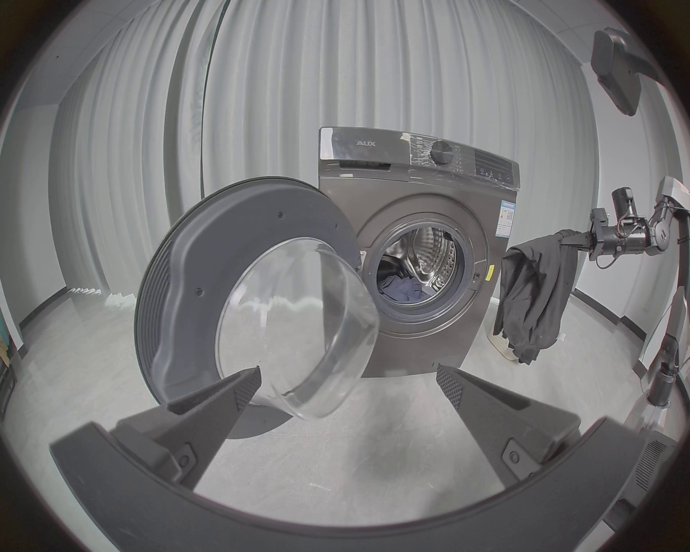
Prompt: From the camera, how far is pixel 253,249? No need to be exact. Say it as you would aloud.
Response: Nineteen centimetres.

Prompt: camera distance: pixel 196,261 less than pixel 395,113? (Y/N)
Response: Y.

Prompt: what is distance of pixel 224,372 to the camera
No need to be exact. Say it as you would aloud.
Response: Seventeen centimetres.

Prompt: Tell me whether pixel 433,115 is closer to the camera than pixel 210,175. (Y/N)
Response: Y.

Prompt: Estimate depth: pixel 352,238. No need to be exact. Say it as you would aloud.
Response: Thirty-nine centimetres.

